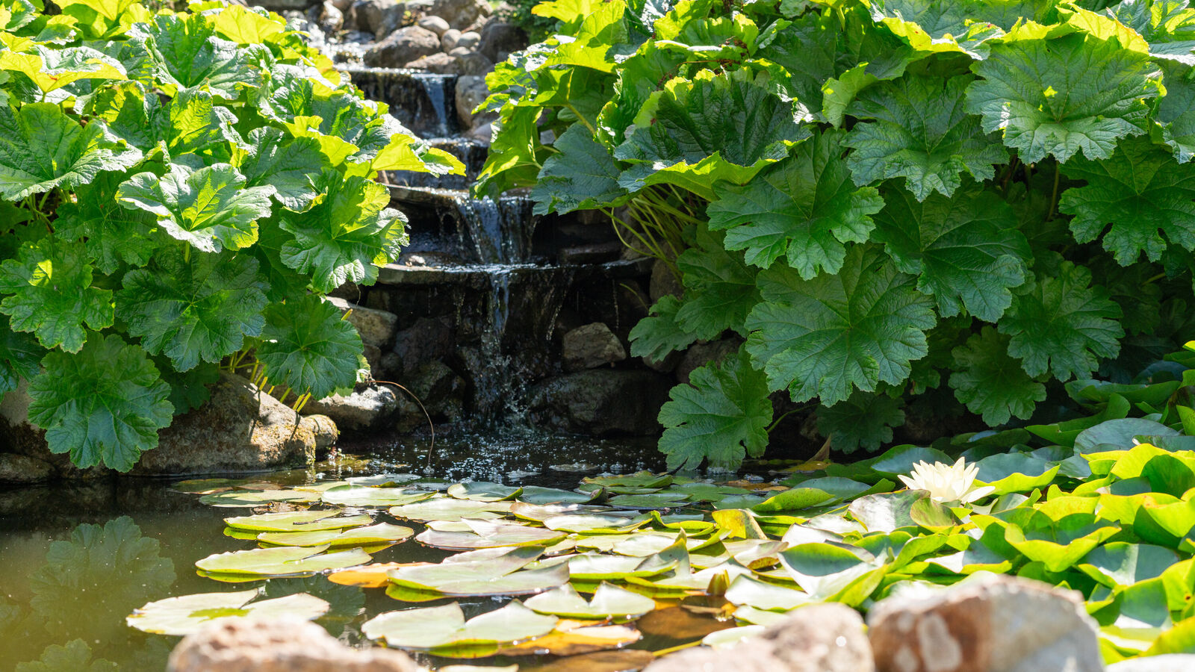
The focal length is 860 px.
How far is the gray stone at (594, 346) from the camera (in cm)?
426.2
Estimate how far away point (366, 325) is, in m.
4.121
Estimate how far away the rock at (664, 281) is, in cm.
405.5
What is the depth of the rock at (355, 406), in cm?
351.0
